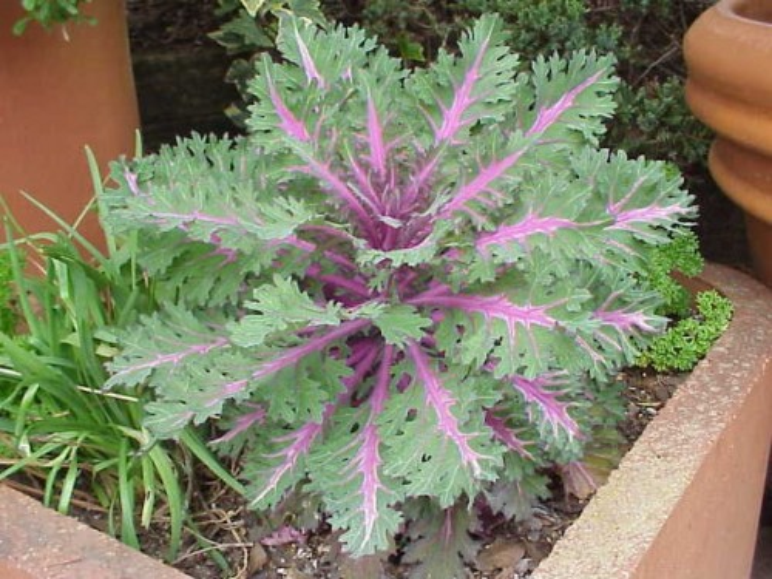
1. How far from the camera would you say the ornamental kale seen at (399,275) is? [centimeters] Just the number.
118.4
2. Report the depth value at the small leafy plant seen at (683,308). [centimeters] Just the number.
148.1
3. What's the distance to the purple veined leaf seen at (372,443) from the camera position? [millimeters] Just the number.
1162
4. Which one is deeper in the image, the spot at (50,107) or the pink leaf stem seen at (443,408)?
spot at (50,107)
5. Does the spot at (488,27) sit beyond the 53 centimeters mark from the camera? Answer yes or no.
Yes.
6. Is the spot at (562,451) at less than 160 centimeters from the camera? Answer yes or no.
Yes.
